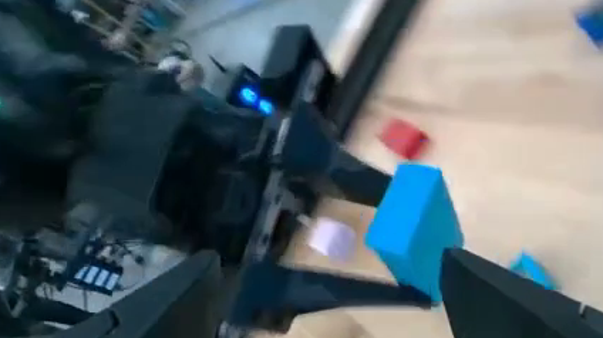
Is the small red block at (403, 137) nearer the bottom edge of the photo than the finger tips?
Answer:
No
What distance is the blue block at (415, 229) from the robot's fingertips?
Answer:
About 5.2cm
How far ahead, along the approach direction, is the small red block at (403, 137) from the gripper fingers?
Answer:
About 41.4cm
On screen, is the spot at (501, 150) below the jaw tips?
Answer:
No
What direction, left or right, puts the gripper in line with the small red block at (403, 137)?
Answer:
Right
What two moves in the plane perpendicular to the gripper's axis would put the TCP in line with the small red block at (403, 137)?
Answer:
Right: 11.4cm, then down: 7.1cm
